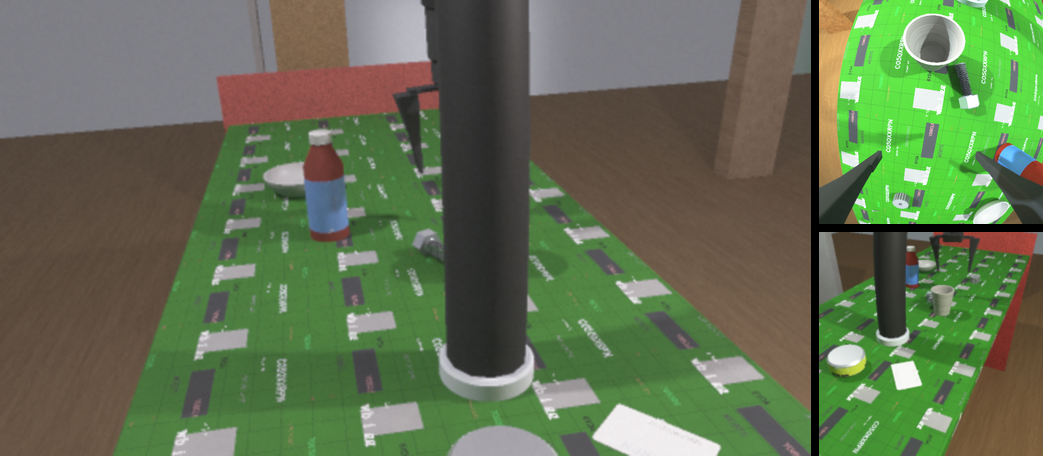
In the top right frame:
**Question:** Which is nearer to the camera, would you say: the bolt @ (968, 97) or the gear @ (901, 199)?
A: the gear B: the bolt
**Answer:** B

**Question:** what is distance of the bowl @ (990, 212) to the camera
A: 39.9 cm B: 63.1 cm C: 25.3 cm
**Answer:** C

**Question:** What is the distance between the camera and the bottle @ (1023, 165)?
A: 54.7 cm B: 22.4 cm C: 35.0 cm D: 14.3 cm
**Answer:** D

**Question:** Does the camera see the spot at (845, 27) at a greater distance than the cup @ (934, 40)?
A: Yes B: No
**Answer:** A

